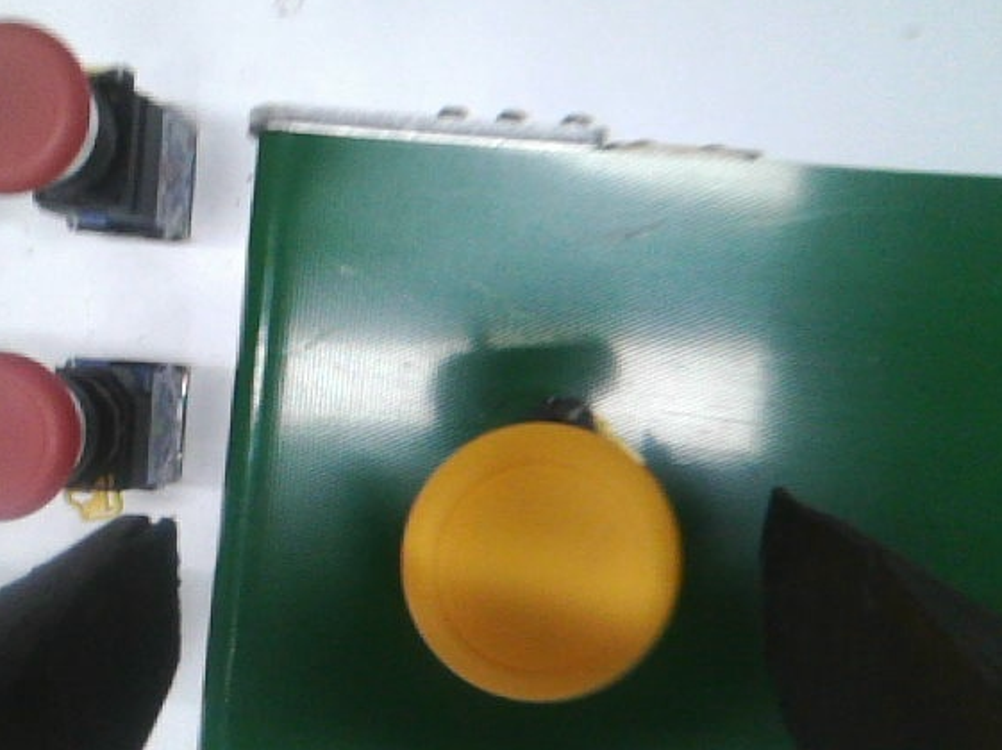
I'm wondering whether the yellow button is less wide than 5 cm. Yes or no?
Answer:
yes
